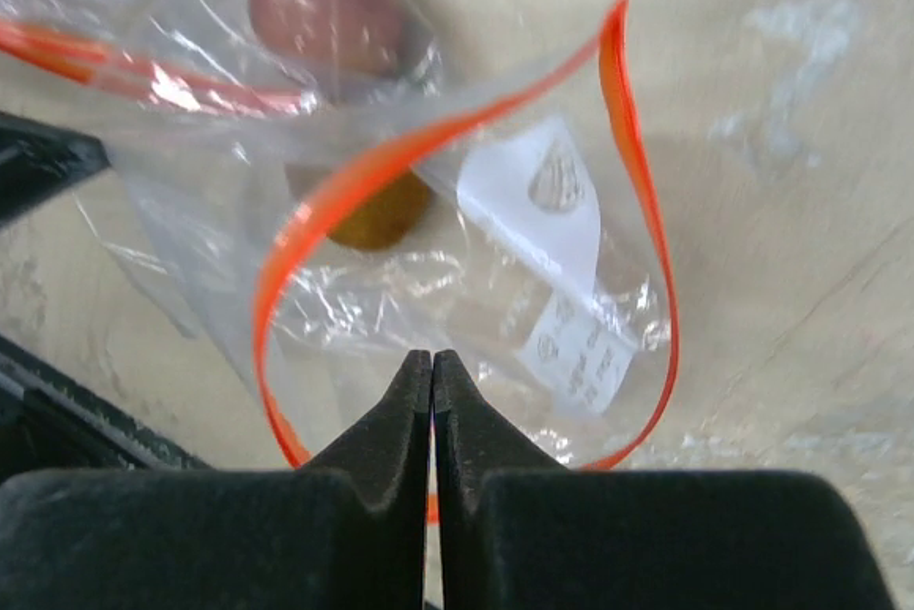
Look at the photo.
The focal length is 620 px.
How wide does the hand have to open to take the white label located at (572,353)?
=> 0.043 meters.
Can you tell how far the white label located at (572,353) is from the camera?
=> 0.259 meters.
